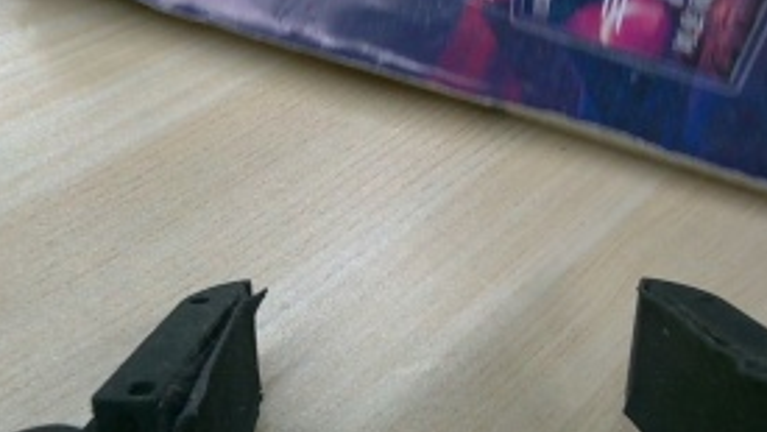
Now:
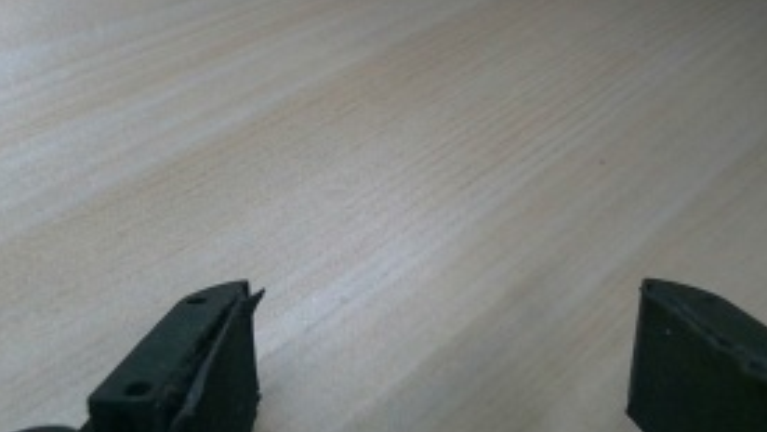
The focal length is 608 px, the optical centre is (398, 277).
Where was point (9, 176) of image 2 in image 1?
out of view
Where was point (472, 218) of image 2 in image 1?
[423, 213]
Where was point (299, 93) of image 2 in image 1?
[244, 87]
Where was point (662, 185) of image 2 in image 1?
[627, 171]
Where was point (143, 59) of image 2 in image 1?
[82, 57]
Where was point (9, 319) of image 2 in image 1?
out of view
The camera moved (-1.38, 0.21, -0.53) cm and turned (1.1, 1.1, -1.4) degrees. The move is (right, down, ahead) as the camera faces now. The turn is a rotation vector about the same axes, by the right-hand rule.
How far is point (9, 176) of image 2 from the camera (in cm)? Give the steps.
In image 1: out of view, so can't triangulate
Depth by eye ~ 12.5 cm
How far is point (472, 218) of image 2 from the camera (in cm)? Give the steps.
In image 1: (423, 213)
Lens distortion: small
With the camera's turn undone = (423, 213) rotated by (-1.1, -1.1, 1.4) degrees = (413, 225)
Parallax in x = 413 - 472 = -59 px
Pixels from centre = 413 - 398 = 15 px
Depth = (focal length * move right - pixels from centre * move ahead) / parallax = (608 * (-1.38) - 15 * (-0.53)) / (-59) = (-839.04 - (-7.95)) / (-59) = -831.09 / (-59) = 14.1 cm
